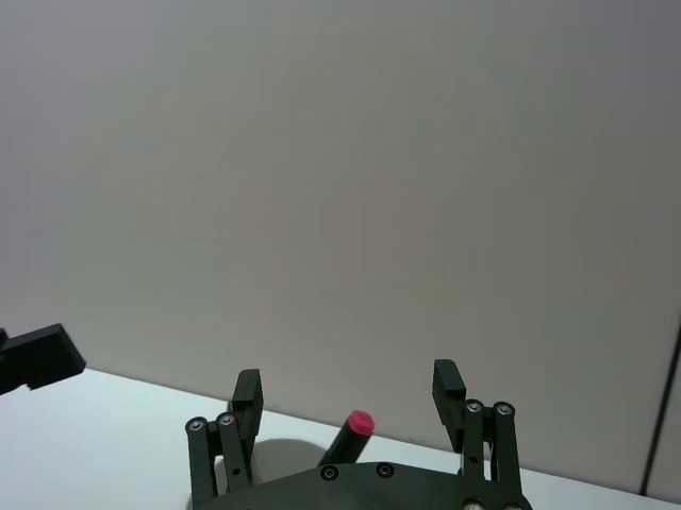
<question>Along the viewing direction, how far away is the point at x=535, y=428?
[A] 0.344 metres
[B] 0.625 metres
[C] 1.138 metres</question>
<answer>A</answer>
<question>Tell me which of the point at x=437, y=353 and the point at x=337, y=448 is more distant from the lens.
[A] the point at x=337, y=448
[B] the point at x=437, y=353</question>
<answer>B</answer>
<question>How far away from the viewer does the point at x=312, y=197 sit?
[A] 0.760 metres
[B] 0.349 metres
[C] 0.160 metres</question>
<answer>B</answer>
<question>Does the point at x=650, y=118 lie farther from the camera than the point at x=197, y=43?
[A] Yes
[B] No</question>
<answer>B</answer>
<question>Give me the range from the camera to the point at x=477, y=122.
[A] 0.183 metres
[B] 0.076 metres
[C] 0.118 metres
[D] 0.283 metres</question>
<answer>D</answer>
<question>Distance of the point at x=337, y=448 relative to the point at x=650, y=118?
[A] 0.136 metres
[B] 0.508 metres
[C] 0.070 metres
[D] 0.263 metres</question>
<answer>D</answer>
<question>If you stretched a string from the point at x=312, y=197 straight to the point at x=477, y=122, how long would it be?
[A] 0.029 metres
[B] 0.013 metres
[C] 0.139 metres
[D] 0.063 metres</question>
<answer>C</answer>
